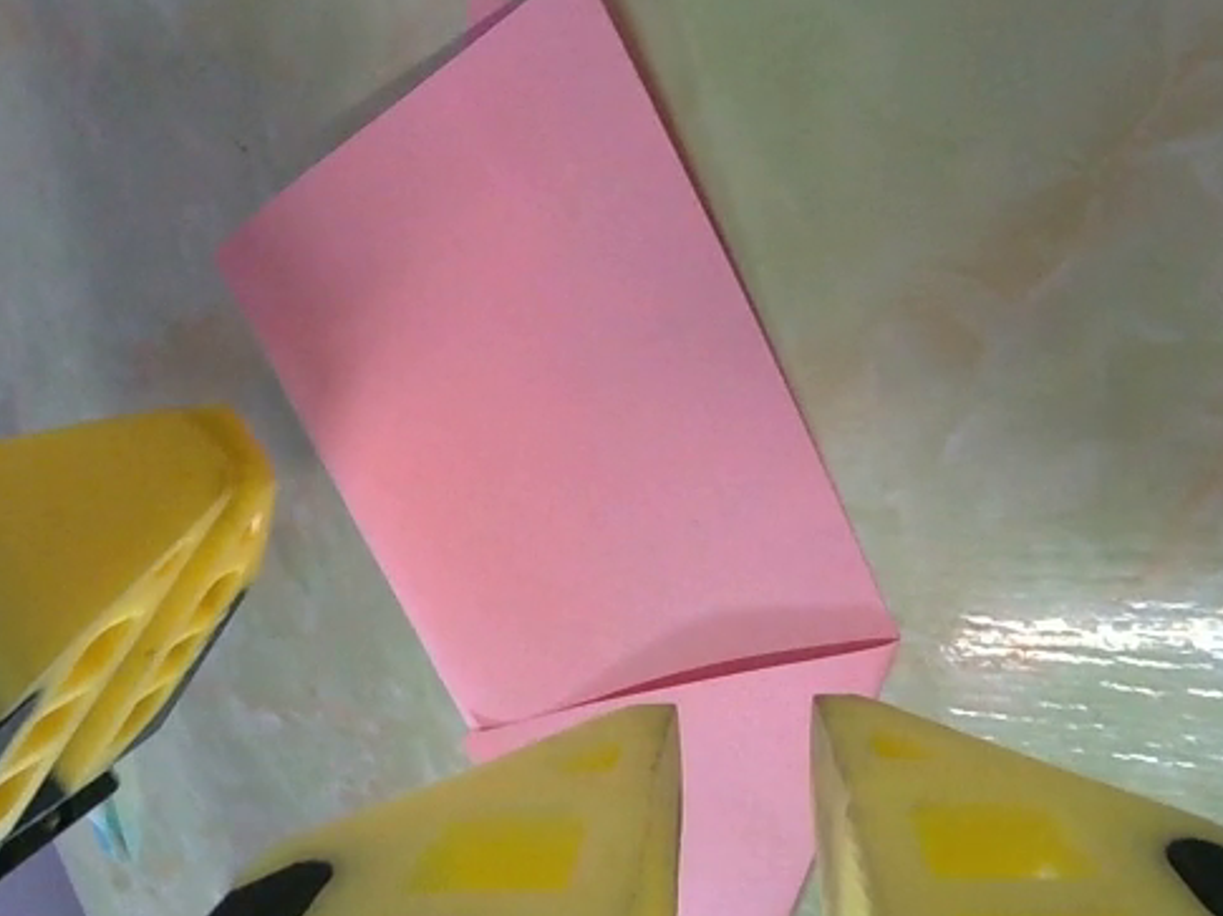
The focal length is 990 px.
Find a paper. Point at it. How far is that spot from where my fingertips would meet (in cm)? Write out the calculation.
Where the fingertips would meet: at (744, 744), depth ≈ 9.3 cm
Paper: at (498, 306), depth ≈ 16.3 cm
Ahead = object depth − fingertip depth = 16.3 − 9.3 = 7.0 cm
Right of the fingertips ≈ -3.9 cm
Down from the fingertips ≈ -4.5 cm
Distance = √(ahead² + right² + down²) = √(7.0² + (-3.9)² + (-4.5)²) = 9.2 cm
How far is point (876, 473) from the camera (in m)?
0.125
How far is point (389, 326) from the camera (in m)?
0.185
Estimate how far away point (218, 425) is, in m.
0.146
